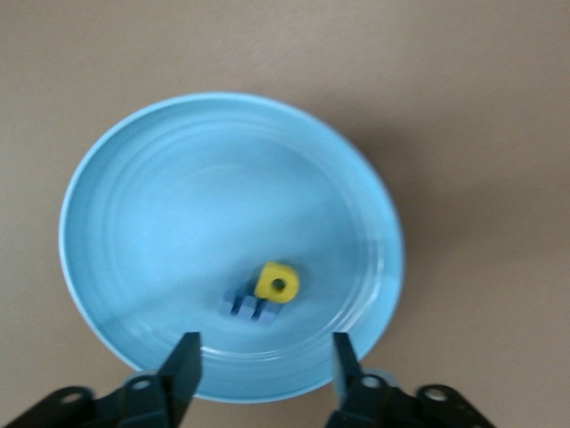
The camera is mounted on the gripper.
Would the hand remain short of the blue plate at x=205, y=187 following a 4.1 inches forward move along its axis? No.
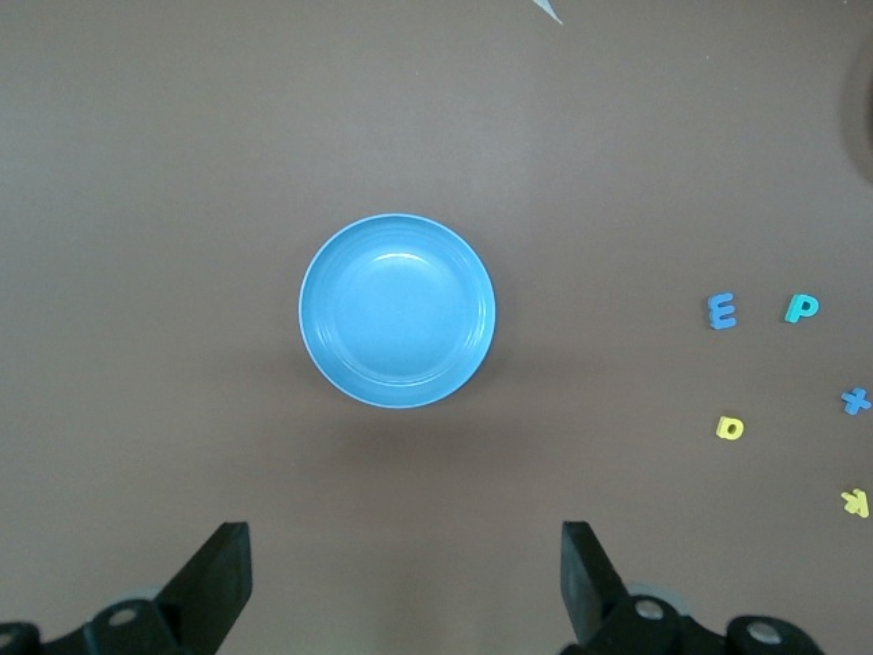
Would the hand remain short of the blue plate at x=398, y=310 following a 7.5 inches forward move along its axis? Yes.
